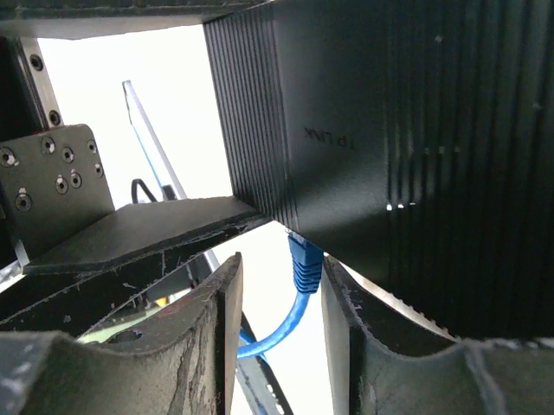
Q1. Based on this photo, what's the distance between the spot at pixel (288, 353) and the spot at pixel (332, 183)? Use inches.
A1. Looks like 8 in.

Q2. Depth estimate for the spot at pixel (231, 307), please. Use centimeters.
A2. Somewhere near 11 cm.

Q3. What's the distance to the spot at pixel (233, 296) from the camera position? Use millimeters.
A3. I'd say 113 mm.

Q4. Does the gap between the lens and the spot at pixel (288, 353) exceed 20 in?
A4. No

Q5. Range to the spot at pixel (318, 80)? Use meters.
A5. Close to 0.08 m.

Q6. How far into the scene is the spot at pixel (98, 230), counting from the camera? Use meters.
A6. Maybe 0.14 m.

